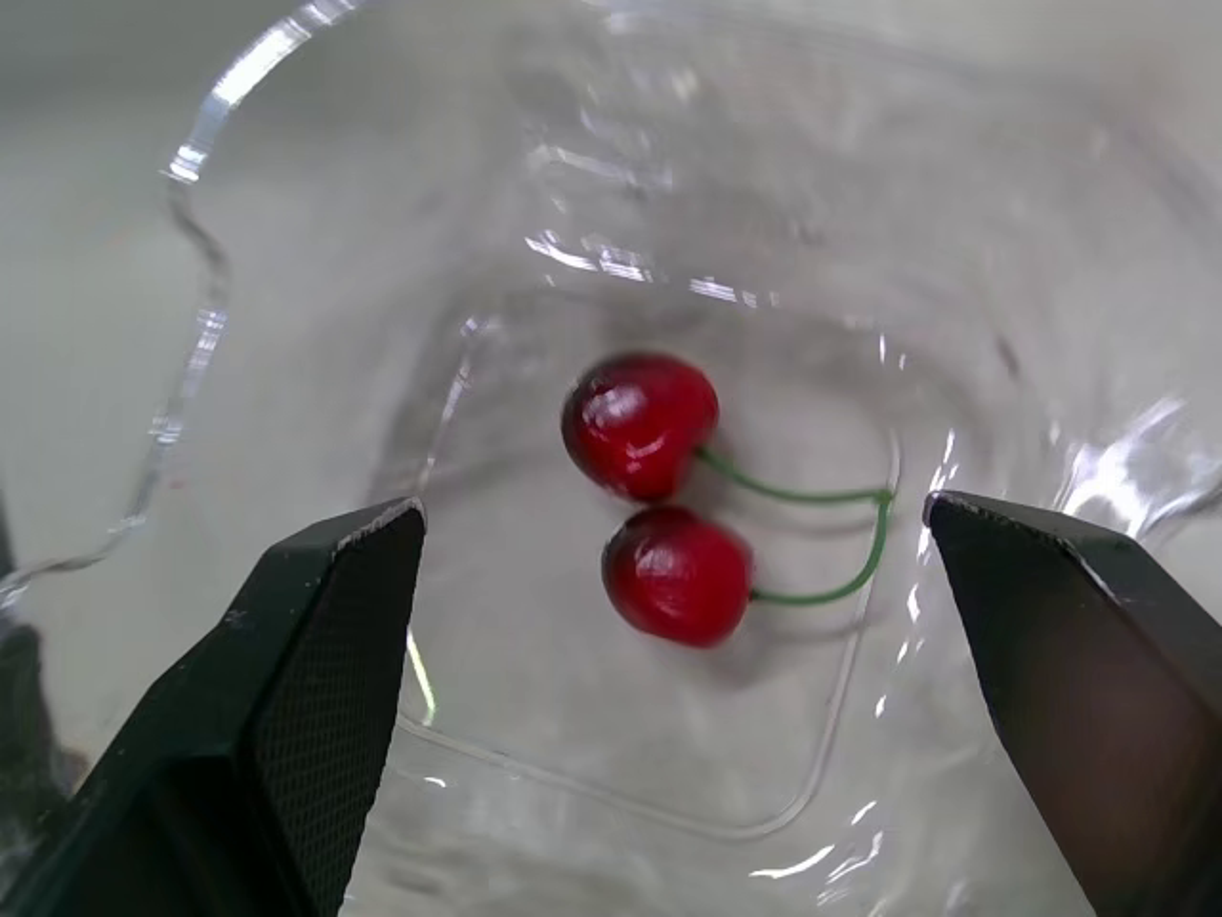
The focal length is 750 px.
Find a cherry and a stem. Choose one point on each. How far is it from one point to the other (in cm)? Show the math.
Cherry: pixel (638, 415), depth ~ 15.0 cm
Stem: pixel (884, 497), depth ~ 16.0 cm
Gap in the image plane ~ 5.6 cm
Depth gap = 16.0 - 15.0 = 1.0 cm
Straight-line distance = sqrt(gap in the image plane**2 + depth gap**2) = sqrt(5.6**2 + 1.0**2) = 5.7 cm
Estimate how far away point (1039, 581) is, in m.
0.08
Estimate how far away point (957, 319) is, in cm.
15.9
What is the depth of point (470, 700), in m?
0.16
